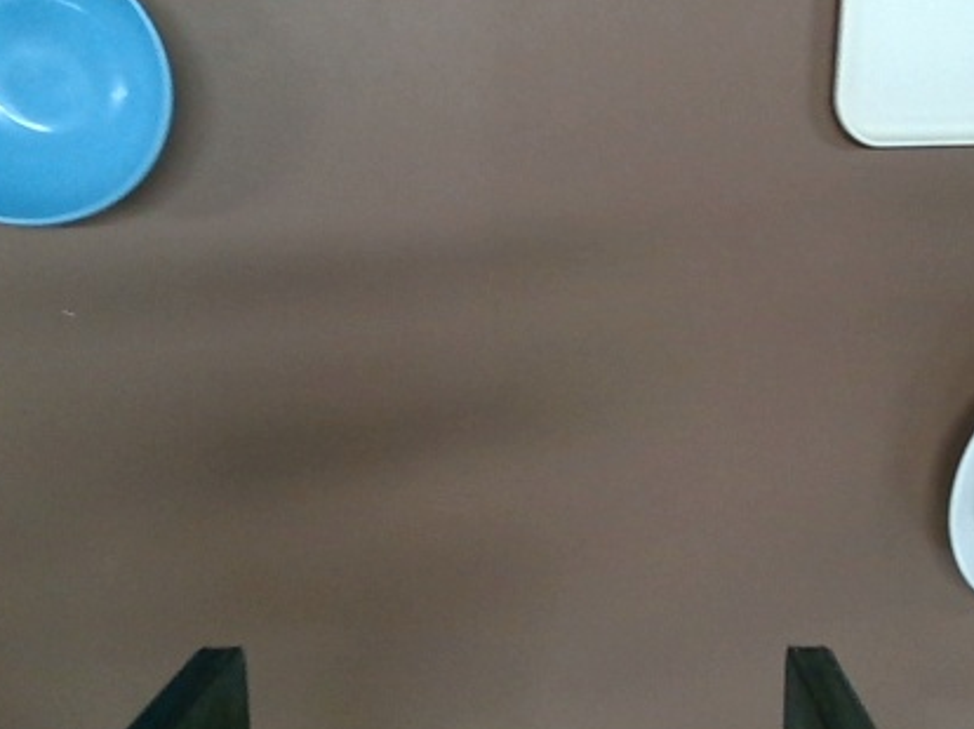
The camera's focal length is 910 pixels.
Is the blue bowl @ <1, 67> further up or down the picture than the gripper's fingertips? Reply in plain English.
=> In the picture, the blue bowl @ <1, 67> appears further up.
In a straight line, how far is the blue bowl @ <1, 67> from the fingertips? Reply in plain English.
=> Distance from the claw tips to the blue bowl @ <1, 67> is estimated at 44 cm.
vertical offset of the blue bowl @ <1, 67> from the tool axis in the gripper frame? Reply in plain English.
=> The TCP, moving up or down in the gripper's own frame to center on the blue bowl @ <1, 67>, needs to go 16 cm up.
